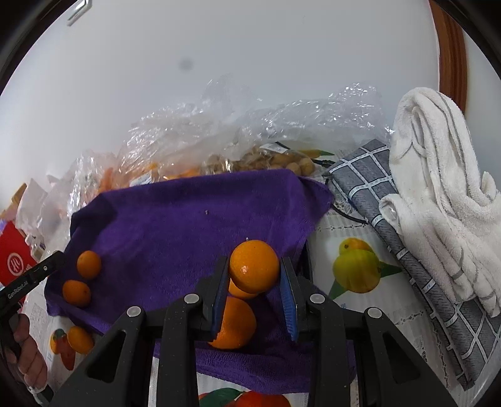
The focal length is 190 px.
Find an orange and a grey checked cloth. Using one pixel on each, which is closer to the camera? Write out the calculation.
Orange: at (254, 266), depth ≈ 10.3 cm
Grey checked cloth: at (387, 231), depth ≈ 15.1 cm
Depths: 10.3 < 15.1
Closer to the camera: orange
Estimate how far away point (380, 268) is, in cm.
15.7
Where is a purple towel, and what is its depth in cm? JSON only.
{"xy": [187, 225], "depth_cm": 22.9}
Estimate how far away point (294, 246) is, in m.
0.159
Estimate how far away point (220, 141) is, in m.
0.254
